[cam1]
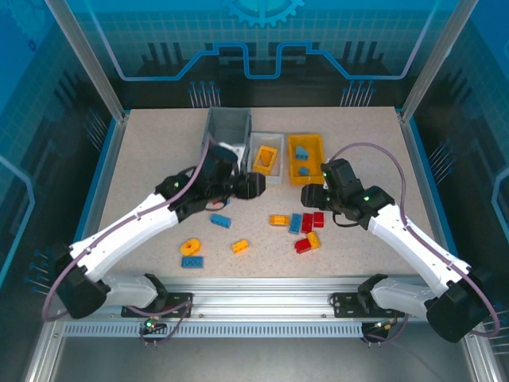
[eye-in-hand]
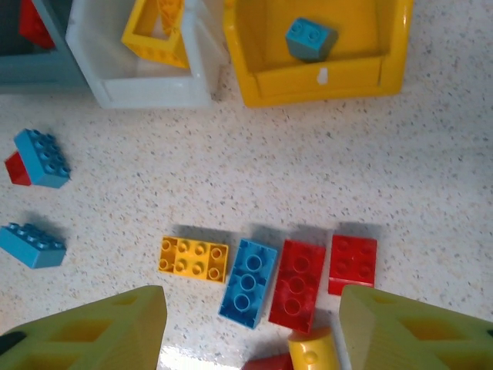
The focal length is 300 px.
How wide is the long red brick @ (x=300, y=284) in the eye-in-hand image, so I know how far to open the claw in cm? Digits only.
3.2

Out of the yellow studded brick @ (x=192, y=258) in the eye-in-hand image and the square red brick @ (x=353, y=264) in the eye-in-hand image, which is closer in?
square red brick

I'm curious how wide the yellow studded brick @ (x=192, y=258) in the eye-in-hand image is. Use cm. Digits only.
3.2

